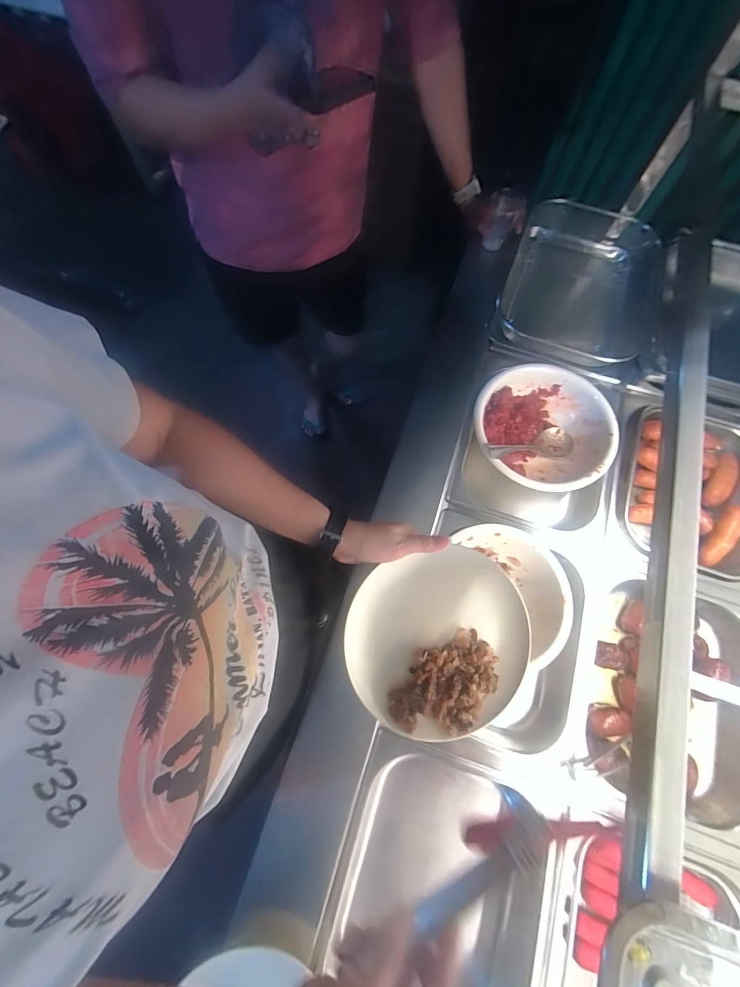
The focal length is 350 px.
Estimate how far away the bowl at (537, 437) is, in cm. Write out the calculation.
Endpoints: (473, 430), (619, 430)
Real size ≈ 27.1 cm
Size in the image = 619 - 473 = 146 px
Distance = focal length · real size / size in the image = 350 · 27.1 / 146 = 65.0 cm
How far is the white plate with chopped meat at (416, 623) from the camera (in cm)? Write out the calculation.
Endpoints: (450, 543), (450, 739)
Real size ≈ 23.9 cm
Size in the image = 739 - 543 = 196 px
Distance = focal length · real size / size in the image = 350 · 23.9 / 196 = 42.7 cm
